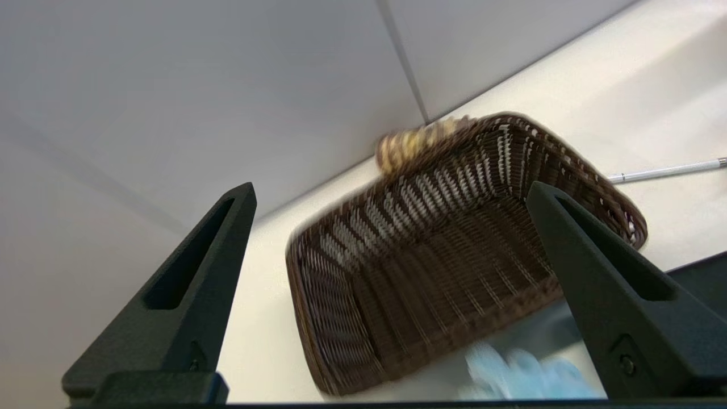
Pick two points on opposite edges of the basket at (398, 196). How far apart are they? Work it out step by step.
True size ≈ 29.9 cm
Edge pixels: (301, 339), (588, 164)
Apparent size = √((588 − 301)² + (339 − 164)²) = 336 px
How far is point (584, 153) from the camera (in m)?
0.44
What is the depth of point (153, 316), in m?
0.07
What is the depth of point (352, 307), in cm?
43.0
